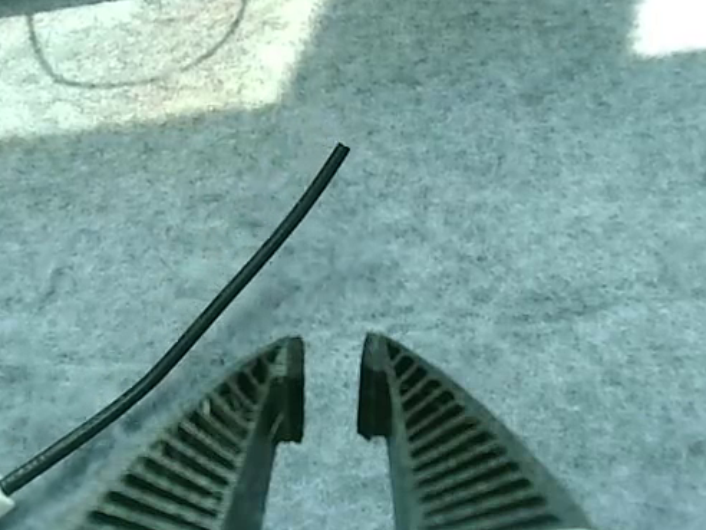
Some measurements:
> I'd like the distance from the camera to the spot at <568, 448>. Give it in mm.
166 mm
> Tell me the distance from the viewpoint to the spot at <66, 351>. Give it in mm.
191 mm
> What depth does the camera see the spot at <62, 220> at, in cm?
21.7 cm
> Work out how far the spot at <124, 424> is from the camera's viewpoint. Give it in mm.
179 mm
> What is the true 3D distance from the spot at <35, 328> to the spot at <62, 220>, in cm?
4.0 cm
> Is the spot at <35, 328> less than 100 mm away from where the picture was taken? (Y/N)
N
